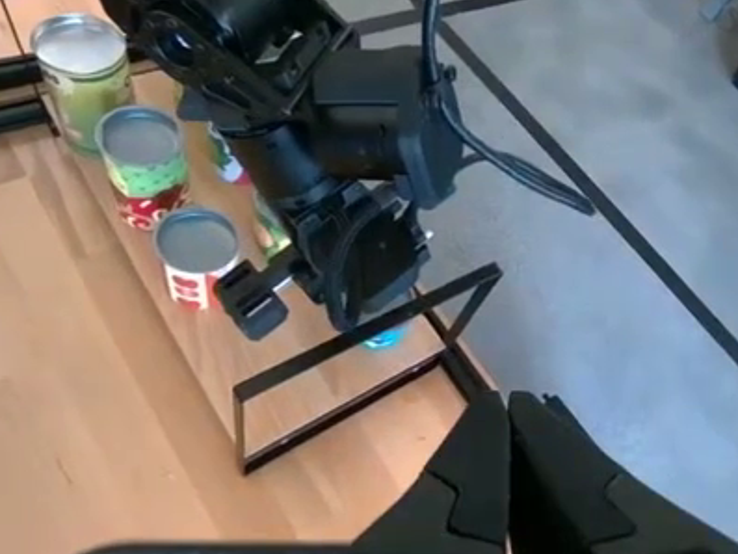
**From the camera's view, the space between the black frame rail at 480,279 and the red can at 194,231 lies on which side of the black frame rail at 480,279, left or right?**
Left.

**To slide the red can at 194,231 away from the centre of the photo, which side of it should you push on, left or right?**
Right.

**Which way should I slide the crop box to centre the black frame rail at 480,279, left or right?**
Right.

